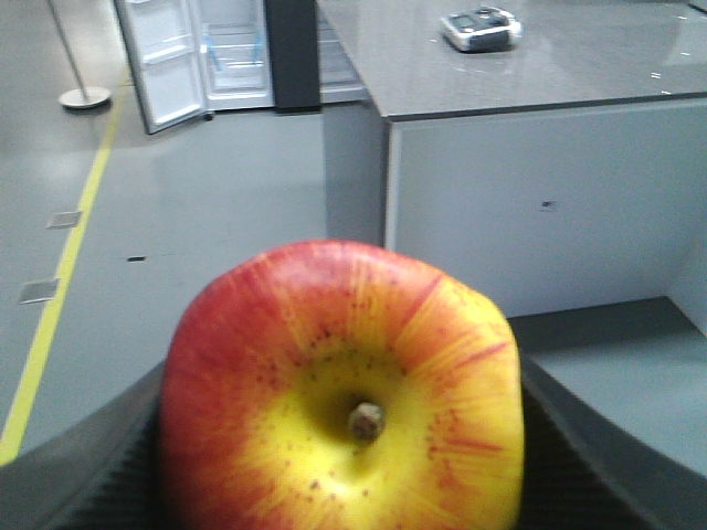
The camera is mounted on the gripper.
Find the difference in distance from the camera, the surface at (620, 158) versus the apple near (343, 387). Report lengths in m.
Approximately 1.45 m.
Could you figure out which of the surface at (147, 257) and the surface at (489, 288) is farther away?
The surface at (147, 257).
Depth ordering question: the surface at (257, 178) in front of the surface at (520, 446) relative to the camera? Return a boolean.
False
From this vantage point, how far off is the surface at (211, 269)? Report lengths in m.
Approximately 2.05 m.
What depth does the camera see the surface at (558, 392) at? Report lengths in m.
Approximately 0.10 m.
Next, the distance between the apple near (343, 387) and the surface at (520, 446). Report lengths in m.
Approximately 0.03 m.
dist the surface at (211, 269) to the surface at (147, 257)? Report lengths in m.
Approximately 0.27 m.
